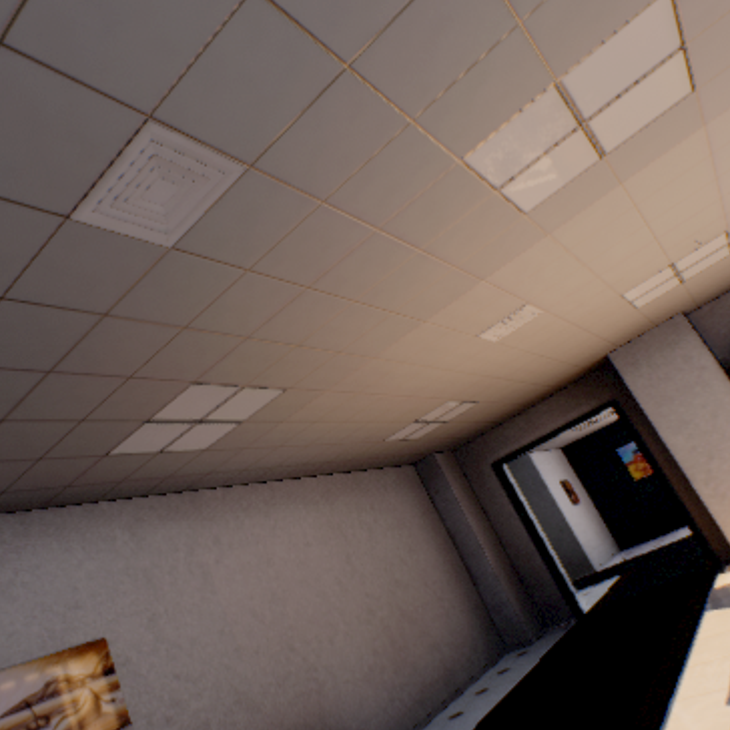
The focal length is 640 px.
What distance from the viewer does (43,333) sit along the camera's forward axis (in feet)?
9.04

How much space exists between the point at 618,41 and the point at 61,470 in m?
3.98

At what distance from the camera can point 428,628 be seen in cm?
802

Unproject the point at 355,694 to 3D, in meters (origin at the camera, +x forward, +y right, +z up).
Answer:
(6.32, -0.12, -3.34)

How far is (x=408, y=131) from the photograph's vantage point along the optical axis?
2.75m

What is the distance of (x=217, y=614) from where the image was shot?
18.0 ft

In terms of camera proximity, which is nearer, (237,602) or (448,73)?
(448,73)

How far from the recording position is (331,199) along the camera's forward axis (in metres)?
2.92

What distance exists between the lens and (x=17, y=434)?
11.3ft

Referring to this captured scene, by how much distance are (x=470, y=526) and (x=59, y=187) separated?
861 cm

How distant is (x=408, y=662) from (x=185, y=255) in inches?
241

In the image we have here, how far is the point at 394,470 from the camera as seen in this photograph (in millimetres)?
9654

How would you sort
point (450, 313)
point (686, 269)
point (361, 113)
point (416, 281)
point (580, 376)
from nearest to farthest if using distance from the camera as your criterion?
point (361, 113), point (416, 281), point (450, 313), point (686, 269), point (580, 376)

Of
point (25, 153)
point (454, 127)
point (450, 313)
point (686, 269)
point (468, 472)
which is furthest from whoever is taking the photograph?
point (468, 472)

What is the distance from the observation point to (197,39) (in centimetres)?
189

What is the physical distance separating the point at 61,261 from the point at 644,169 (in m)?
3.47

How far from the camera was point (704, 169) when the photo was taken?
4.66 m

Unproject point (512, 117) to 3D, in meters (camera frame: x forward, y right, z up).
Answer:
(3.03, 0.63, 1.09)

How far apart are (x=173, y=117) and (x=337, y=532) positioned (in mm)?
6230

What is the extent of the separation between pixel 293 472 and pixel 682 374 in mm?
5050

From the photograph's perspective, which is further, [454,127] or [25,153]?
[454,127]

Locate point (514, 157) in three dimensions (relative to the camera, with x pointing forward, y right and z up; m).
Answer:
(3.35, 0.71, 1.01)
